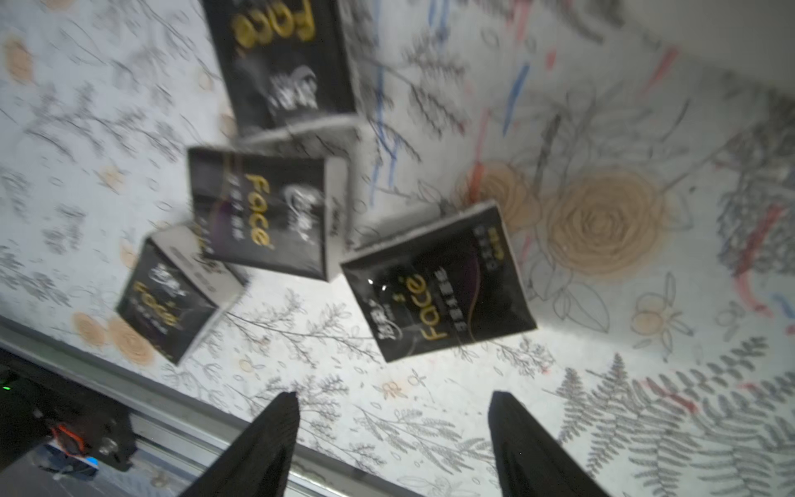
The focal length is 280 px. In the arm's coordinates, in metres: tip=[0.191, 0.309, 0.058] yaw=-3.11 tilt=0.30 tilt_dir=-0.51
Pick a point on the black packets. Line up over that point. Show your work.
Black packets: at (439, 280)
Spot straight below the gripper: (409, 361)
Offset right in the picture: about 0.011 m
Offset up in the picture: about 0.037 m
Picture right, in the arm's axes = (cos(yaw), sin(yaw)) = (cos(-3.11), sin(-3.11)) = (-1.000, -0.032)
Picture up, in the arm's axes = (-sin(yaw), cos(yaw)) = (0.032, -1.000)
Move = offset right * picture right + offset up * picture up = 0.011 * (-1.000, -0.032) + 0.037 * (0.032, -1.000) = (-0.010, -0.037) m
Target = tip + move = (0.191, 0.309) + (-0.010, -0.037) = (0.181, 0.272) m
Length of the move = sqrt((-0.010)^2 + (-0.037)^2) = 0.038 m
Lined up before moving (within 0.02 m)? 0.038 >= 0.02, so no
